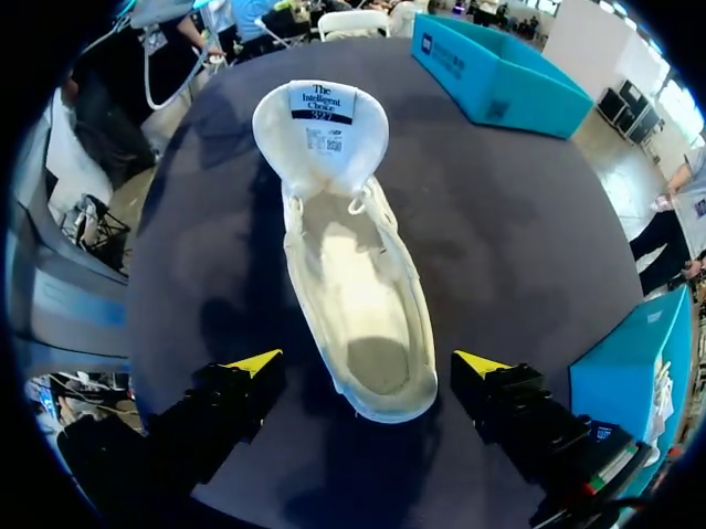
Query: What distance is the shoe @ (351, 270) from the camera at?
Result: ~21.9 cm.
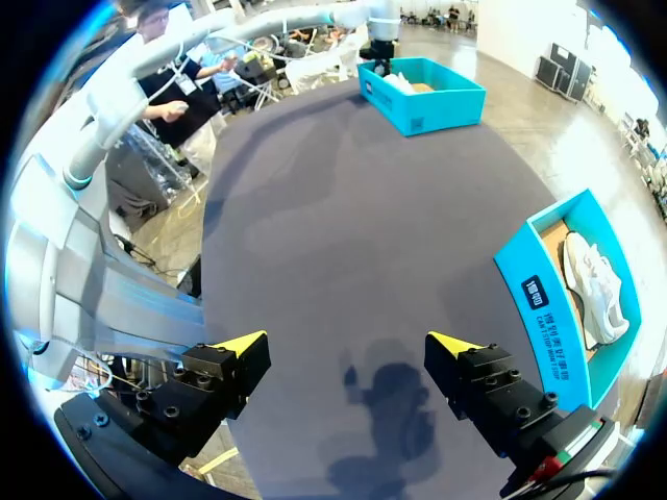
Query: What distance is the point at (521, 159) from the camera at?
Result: ~46.5 cm.
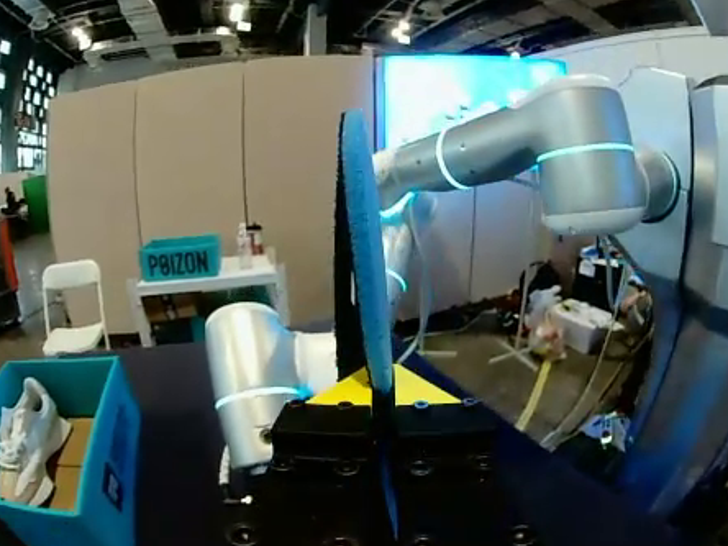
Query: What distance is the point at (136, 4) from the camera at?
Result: ~359.5 cm.
